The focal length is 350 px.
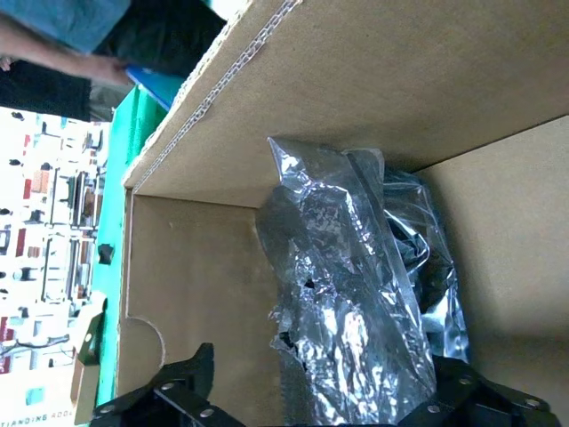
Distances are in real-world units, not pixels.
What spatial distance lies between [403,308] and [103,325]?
1253 millimetres

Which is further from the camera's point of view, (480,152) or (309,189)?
(480,152)

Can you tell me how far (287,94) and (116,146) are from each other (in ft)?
4.256

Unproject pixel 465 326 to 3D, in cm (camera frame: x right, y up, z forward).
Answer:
(10.2, -6.4, 19.3)

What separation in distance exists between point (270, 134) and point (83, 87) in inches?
69.45

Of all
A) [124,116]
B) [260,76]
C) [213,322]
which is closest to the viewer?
[260,76]

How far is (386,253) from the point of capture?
0.153m

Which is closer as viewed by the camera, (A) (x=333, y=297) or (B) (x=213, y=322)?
(A) (x=333, y=297)

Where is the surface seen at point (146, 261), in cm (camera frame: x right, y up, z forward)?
(-9.6, -3.5, 24.4)

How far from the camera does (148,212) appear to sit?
0.252m

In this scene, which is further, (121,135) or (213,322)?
(121,135)

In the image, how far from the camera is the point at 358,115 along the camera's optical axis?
0.153 meters

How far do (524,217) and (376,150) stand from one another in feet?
0.266

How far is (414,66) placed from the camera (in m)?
0.122

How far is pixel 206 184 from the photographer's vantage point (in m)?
0.236

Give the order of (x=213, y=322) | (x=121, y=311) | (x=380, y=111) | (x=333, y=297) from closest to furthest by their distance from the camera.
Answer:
(x=380, y=111), (x=333, y=297), (x=121, y=311), (x=213, y=322)

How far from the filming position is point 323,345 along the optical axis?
7.64 inches

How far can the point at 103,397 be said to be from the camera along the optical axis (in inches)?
42.09

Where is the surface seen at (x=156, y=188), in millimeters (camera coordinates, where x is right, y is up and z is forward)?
(-87, 16, 241)

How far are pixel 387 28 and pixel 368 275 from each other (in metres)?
0.101

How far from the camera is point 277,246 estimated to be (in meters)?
0.259

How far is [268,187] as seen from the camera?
9.75 inches

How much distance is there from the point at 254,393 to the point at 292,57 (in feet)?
0.797
